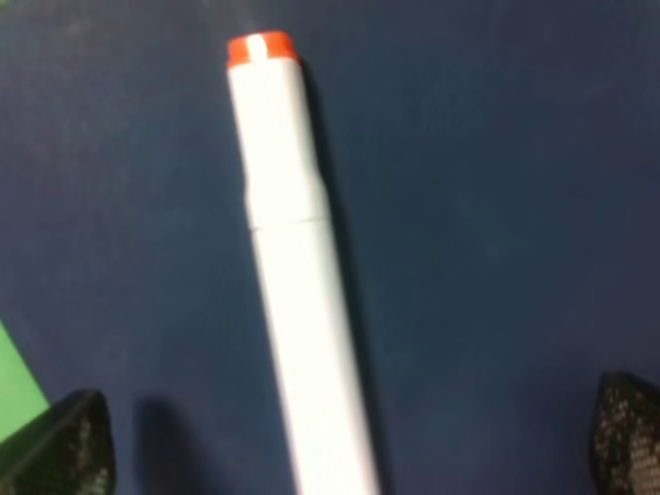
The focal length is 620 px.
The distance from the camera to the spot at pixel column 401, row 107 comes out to 0.142 metres.
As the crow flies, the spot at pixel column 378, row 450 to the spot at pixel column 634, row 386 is 0.059 metres.
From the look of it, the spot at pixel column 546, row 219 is 0.142 metres from the camera.
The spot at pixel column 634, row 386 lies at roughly 0.107 metres from the camera.
